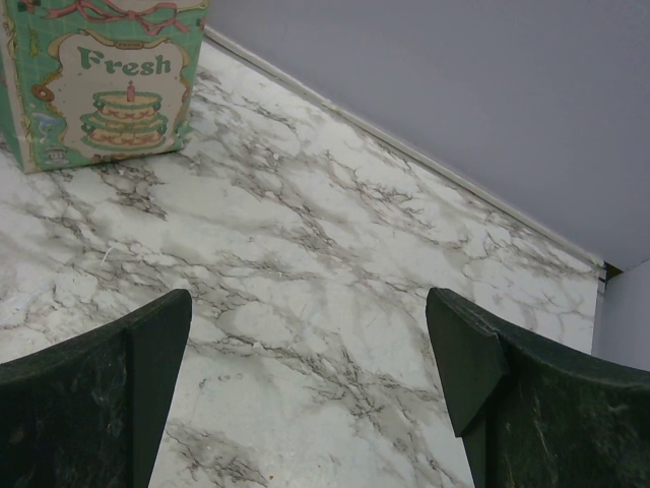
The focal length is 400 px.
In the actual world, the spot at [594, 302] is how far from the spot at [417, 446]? They're about 37.2 centimeters apart.
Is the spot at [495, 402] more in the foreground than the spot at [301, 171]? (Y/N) Y.
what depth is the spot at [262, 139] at Maybe 59.3 centimeters.
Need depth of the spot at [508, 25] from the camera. Looks like 49.7 centimeters.
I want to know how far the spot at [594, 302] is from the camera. That's 58.7 centimeters.
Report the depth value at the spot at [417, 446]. The camera is 40.9 centimeters from the spot at [417, 446].
